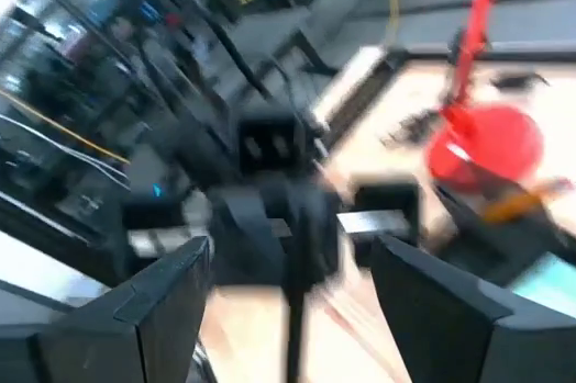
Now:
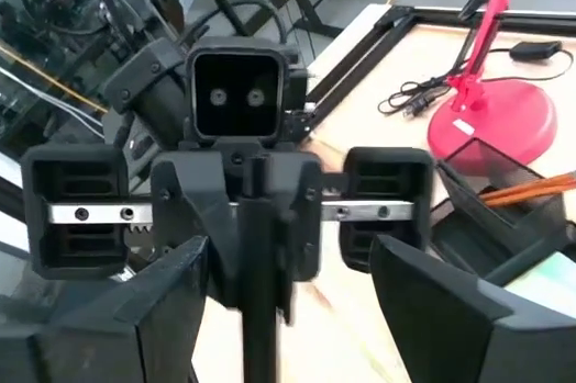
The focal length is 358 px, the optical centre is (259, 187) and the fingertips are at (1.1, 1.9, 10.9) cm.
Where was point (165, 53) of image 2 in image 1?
[199, 112]
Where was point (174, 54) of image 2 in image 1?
[206, 111]
